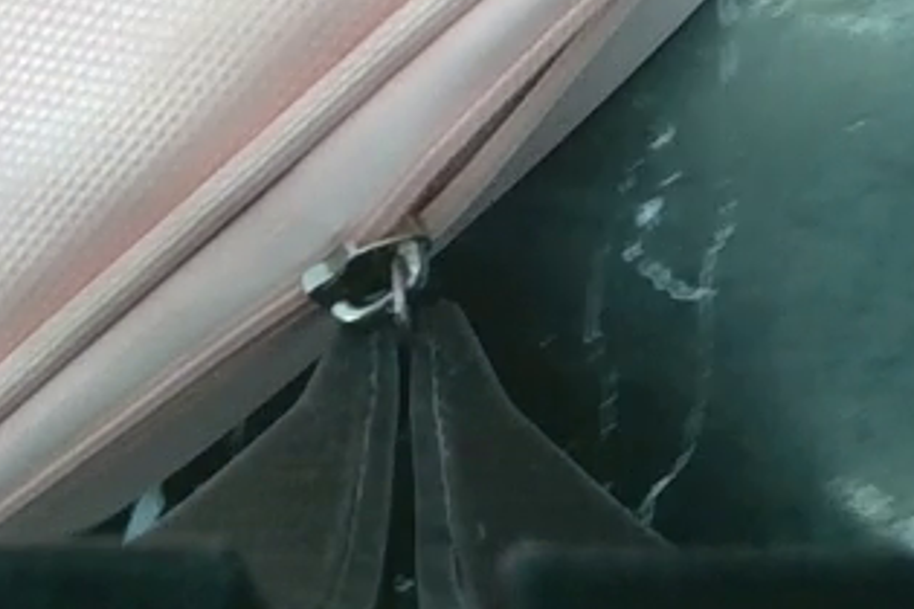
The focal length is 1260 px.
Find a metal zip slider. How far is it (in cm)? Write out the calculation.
Position in the image: (367, 279)
Edges: (303, 278), (427, 278)
Apparent size = 427 - 303 = 124 px
True size ≈ 1.3 cm
Distance = focal length · true size / apparent size = 1260 · 1.3 / 124 = 13.2 cm
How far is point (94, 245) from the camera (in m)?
0.12
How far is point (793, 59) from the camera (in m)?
0.22
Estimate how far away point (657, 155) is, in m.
0.22
